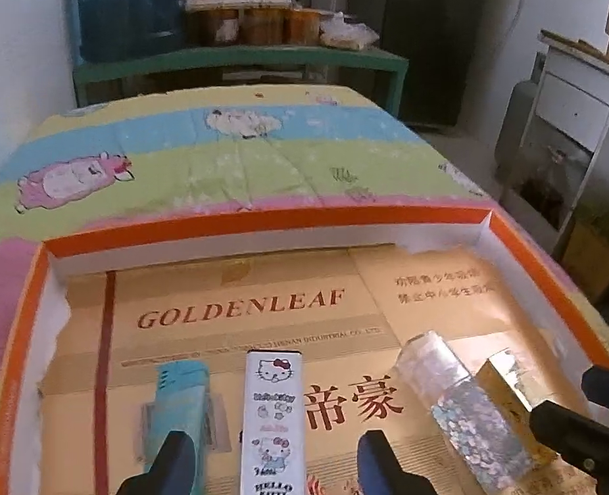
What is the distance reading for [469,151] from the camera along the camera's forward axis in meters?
2.006

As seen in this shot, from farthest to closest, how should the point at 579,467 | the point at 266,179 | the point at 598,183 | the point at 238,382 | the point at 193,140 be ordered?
the point at 598,183 → the point at 193,140 → the point at 266,179 → the point at 238,382 → the point at 579,467

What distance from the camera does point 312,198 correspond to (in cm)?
31.7

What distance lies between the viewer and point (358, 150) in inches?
16.38

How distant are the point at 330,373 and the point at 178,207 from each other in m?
0.176

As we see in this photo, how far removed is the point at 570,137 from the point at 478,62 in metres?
1.095

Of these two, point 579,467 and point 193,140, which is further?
point 193,140

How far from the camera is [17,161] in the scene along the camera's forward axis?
0.380 meters

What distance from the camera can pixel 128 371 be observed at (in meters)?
0.170

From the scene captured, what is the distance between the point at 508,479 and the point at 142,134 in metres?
0.449

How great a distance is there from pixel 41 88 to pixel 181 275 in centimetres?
55.6

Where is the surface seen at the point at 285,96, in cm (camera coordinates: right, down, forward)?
(-2.5, -22.1, 55.9)

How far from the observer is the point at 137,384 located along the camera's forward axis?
0.165 metres

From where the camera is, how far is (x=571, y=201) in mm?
1221

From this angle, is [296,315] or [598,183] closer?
[296,315]

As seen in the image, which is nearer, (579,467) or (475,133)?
(579,467)

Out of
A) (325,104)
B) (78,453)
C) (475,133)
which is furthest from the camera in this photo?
(475,133)

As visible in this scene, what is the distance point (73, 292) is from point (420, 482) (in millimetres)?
210

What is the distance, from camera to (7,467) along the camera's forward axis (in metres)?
0.105

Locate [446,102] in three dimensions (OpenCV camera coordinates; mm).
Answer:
(797, -854, 2107)

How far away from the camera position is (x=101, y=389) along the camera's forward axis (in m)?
0.160

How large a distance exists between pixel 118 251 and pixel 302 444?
0.152m

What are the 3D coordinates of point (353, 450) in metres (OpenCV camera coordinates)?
(0.021, 0.083, 0.151)
